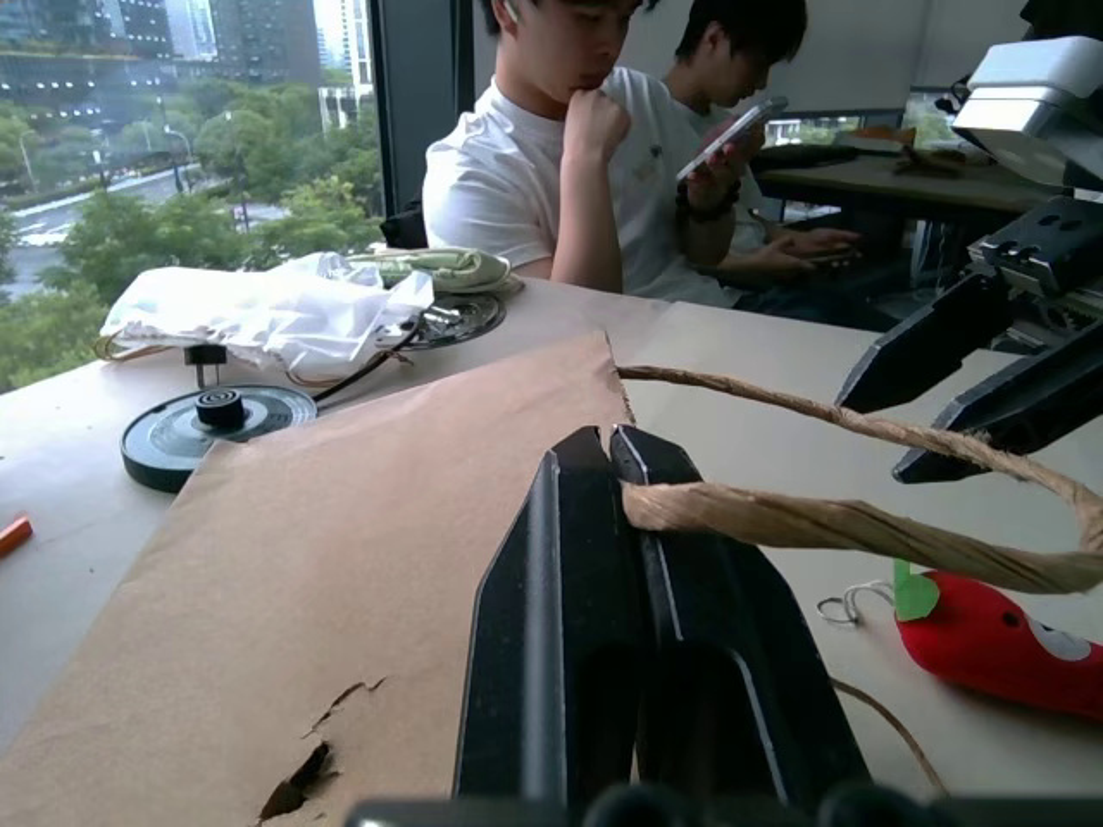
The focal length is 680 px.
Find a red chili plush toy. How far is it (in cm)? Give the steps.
Position in the image: (978, 641)
Endpoints: (991, 695), (1020, 609)
Apparent size = sqrt((1020 - 991)**2 + (695 - 609)**2) = 91 px
Real size ~ 3.6 cm
Distance = focal length * real size / apparent size = 680 * 3.6 / 91 = 26.9 cm
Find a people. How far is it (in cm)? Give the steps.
Position in the image: (548, 180)
Endpoints: (459, 124), (744, 162)
Apparent size = sqrt((744 - 459)**2 + (162 - 124)**2) = 288 px
Real size ~ 40.9 cm
Distance = focal length * real size / apparent size = 680 * 40.9 / 288 = 96.6 cm
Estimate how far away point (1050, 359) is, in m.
0.180
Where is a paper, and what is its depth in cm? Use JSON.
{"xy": [342, 636], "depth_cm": 13.0}
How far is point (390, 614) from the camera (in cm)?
12.8
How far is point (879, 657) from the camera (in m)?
0.289
